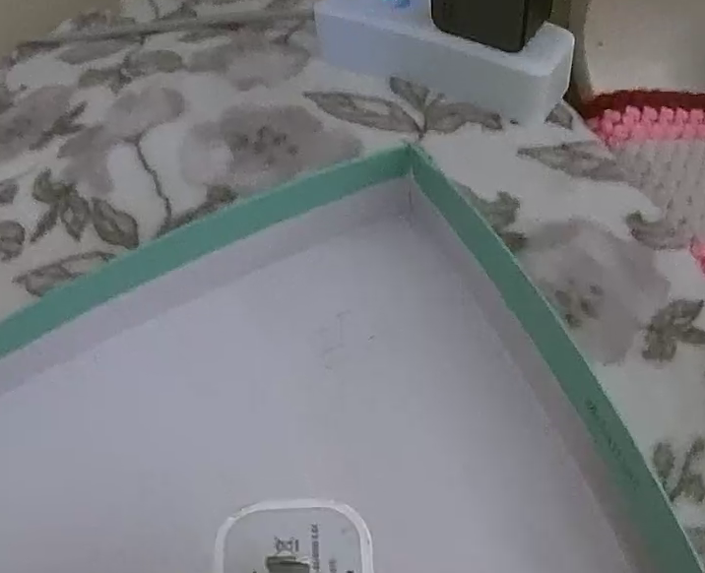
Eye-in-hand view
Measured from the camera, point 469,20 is 0.235 m away.
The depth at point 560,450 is 0.164 m.
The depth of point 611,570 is 0.142 m.
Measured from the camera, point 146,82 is 0.299 m away.
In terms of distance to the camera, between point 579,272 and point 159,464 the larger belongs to point 579,272.
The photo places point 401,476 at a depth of 0.164 m.
